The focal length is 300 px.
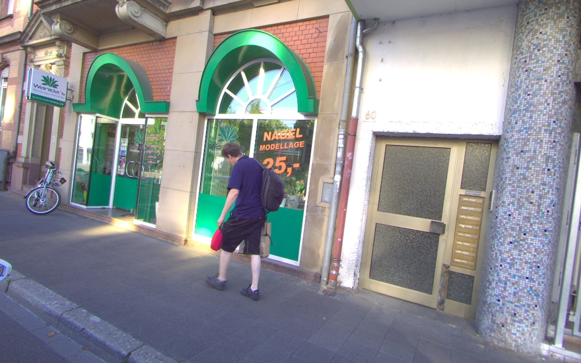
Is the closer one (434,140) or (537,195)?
(537,195)

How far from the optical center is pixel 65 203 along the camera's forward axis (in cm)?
762

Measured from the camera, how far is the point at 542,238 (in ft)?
9.74

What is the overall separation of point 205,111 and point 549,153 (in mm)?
4875

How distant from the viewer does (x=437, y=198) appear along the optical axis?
4012 mm

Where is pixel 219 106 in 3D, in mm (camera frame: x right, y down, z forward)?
(-1328, -1477, 5489)

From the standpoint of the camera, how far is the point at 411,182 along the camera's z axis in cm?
416

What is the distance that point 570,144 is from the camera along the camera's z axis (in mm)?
3096

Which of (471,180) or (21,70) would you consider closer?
(471,180)

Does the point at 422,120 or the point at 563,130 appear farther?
the point at 422,120

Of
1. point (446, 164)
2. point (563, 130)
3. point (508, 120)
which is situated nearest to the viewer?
point (563, 130)

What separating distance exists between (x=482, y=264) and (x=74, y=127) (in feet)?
29.9

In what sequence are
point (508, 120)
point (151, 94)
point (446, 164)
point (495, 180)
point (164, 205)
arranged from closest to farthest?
point (508, 120) < point (495, 180) < point (446, 164) < point (164, 205) < point (151, 94)

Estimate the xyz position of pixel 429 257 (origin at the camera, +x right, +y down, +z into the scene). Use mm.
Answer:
(1853, 878, 4017)

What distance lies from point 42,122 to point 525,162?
1183cm

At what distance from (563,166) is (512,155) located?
44cm

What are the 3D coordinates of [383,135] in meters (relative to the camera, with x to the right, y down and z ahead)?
(1.30, -0.75, 4.24)

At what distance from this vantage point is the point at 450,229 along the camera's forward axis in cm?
394

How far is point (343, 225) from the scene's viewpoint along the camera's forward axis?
420cm

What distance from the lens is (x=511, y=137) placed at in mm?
3202

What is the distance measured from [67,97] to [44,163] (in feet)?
9.55

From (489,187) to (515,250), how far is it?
0.93 metres

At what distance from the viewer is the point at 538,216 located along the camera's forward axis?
2.99m
